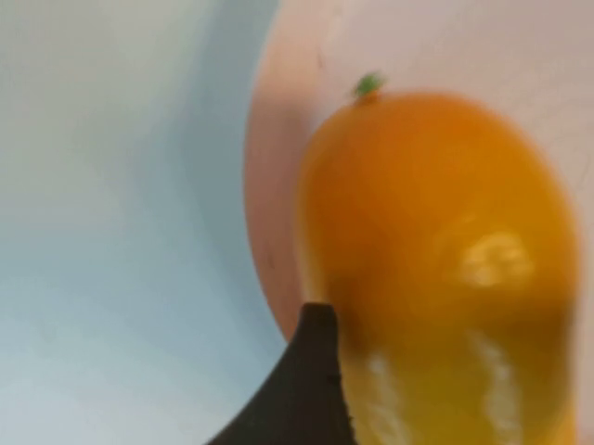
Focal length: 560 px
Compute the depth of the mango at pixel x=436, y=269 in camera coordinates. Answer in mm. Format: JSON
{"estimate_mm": 113}
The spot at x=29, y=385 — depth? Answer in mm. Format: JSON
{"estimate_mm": 222}
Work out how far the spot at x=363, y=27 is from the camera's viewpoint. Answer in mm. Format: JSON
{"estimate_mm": 159}
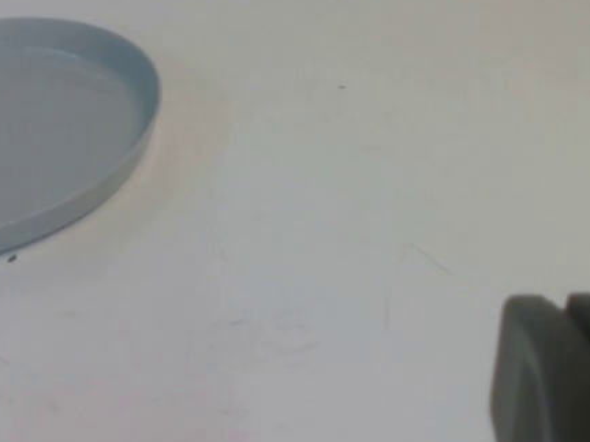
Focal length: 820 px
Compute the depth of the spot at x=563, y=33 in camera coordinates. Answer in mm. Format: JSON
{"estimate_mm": 482}
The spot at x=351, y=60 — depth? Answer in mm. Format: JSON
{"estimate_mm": 458}
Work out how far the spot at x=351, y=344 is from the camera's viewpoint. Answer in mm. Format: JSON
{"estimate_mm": 308}
